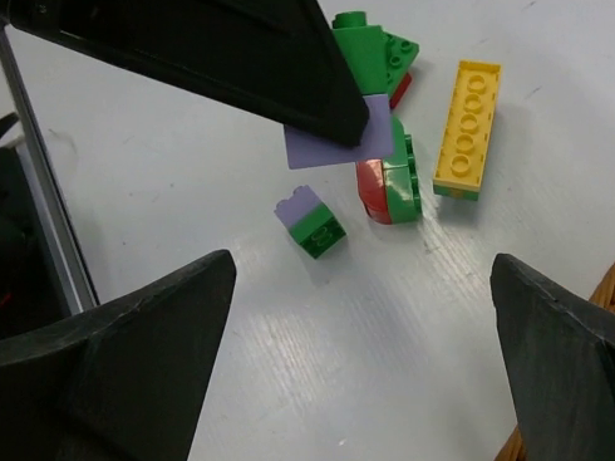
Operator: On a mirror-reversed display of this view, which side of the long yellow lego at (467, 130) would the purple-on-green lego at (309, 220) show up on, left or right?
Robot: right
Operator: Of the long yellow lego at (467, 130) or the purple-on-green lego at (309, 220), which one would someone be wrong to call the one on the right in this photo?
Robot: the purple-on-green lego
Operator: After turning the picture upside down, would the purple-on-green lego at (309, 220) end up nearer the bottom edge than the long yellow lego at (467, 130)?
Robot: no
